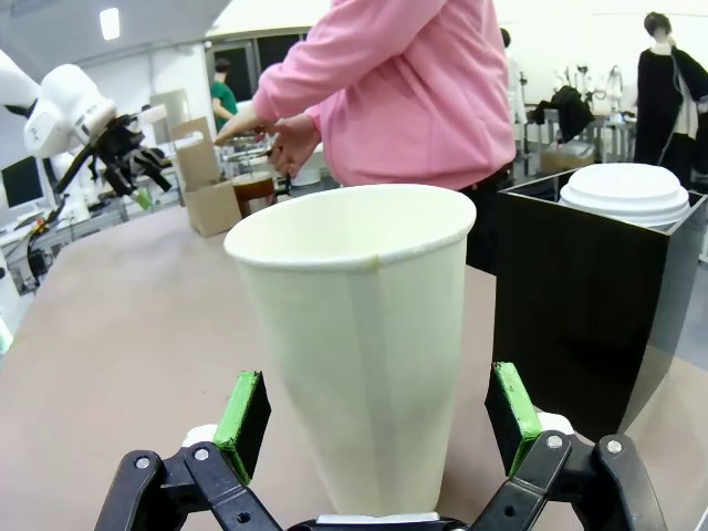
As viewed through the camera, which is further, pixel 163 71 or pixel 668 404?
pixel 163 71

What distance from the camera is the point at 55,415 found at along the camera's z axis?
29.1cm

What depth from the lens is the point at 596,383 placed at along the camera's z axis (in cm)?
20.1

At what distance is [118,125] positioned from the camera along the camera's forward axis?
1.957ft

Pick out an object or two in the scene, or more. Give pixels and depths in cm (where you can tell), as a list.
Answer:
- cup (355, 343): 11.3 cm
- glass jug (254, 191)

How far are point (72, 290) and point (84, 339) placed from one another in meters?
0.24

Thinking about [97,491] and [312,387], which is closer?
[312,387]

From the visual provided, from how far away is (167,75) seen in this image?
5264 millimetres

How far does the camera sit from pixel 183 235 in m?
0.77

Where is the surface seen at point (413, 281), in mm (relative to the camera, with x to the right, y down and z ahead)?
(15, 2, 105)

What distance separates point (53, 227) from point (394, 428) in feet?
8.11

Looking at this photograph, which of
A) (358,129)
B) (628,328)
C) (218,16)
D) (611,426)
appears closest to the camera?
(628,328)

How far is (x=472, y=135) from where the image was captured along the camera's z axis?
600 millimetres

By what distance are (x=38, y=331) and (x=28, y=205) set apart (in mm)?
3017

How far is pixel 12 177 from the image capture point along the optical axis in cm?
233.2

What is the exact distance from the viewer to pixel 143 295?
0.52m

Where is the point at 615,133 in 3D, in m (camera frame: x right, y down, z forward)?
(3.127, -1.695, 3.896)

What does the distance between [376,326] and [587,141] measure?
515.7 centimetres
